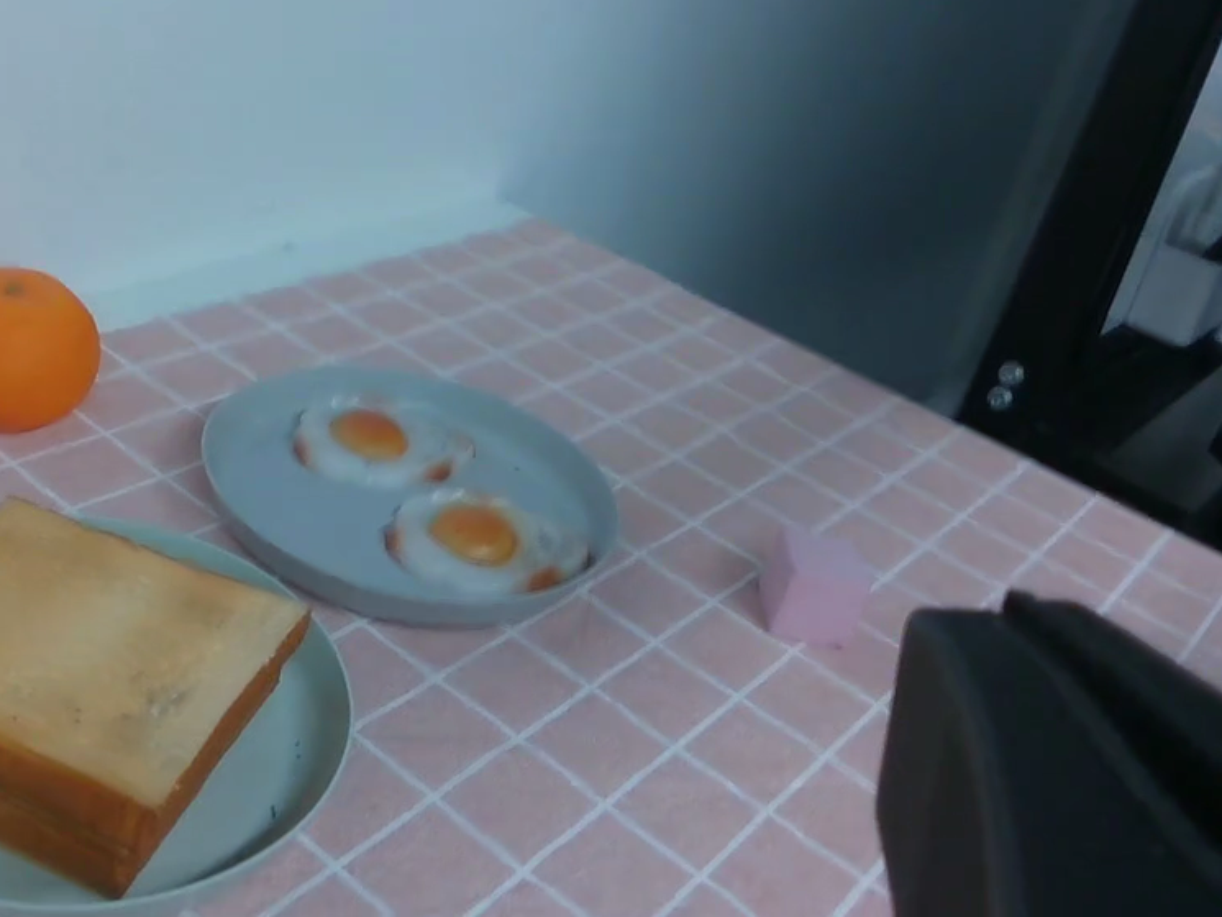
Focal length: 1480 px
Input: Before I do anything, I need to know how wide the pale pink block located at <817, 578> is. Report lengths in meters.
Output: 0.043 meters
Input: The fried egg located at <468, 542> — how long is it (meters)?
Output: 0.079 meters
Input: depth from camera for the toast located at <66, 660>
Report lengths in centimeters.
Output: 45.4 centimeters
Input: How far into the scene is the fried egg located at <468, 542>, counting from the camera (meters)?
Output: 0.621 meters
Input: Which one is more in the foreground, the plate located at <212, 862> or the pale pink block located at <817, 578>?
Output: the plate
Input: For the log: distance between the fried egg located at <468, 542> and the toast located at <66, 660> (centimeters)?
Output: 21.1 centimeters
